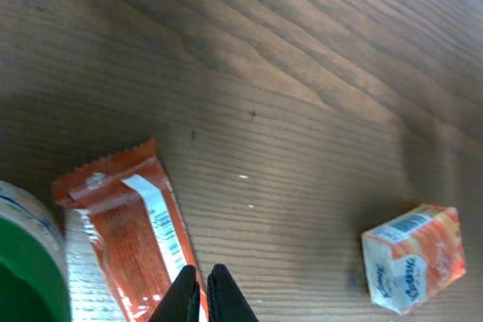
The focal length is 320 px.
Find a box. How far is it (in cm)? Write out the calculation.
Position in the image: (415, 261)
Opposite edges: (406, 212), (421, 303)
Apparent size = √((421 - 406)² + (303 - 212)²) = 92 px
Actual size ≈ 6.2 cm
Depth = focal length × actual size / apparent size = 320 × 6.2 / 92 = 21.6 cm
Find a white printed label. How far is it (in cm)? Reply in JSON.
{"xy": [150, 192], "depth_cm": 13.5}
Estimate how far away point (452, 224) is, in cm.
22.2
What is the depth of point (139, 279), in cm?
13.2
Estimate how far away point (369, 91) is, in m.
0.22
